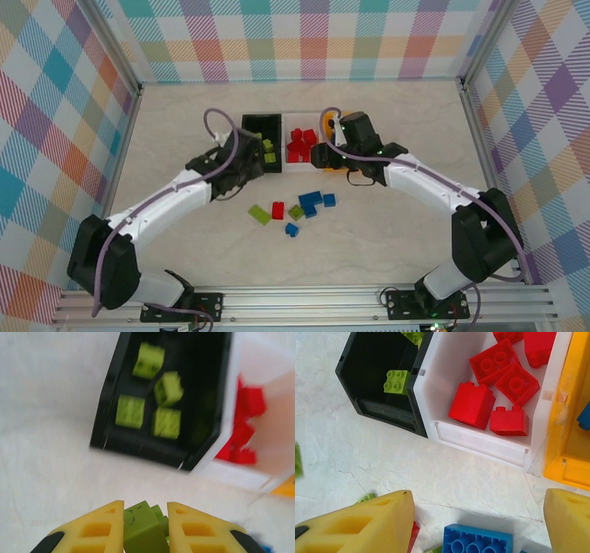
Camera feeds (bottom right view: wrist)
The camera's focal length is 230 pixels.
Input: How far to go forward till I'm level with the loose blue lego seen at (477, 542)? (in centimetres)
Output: 6.4
